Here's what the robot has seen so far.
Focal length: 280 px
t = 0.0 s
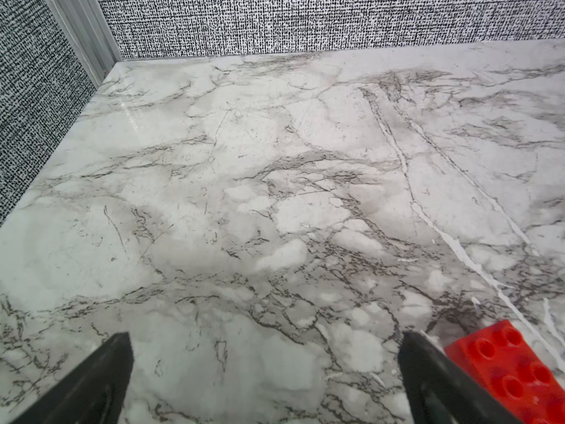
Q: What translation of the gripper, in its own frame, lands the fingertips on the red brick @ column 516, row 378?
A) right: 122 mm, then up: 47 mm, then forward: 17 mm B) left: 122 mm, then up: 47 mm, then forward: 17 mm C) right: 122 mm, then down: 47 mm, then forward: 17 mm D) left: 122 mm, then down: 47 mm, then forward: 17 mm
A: C)
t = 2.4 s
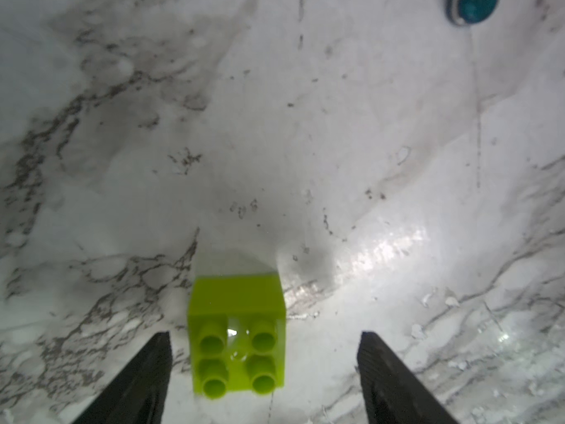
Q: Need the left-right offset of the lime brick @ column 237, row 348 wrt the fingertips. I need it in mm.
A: left: 7 mm
